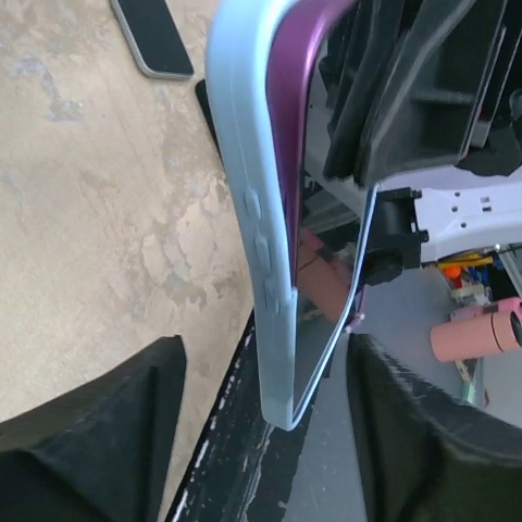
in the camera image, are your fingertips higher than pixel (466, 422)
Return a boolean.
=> True.
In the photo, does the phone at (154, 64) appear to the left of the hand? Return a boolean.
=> True
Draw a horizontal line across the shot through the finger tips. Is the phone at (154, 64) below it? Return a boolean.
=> False.
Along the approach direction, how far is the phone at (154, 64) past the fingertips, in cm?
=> 36.3 cm.
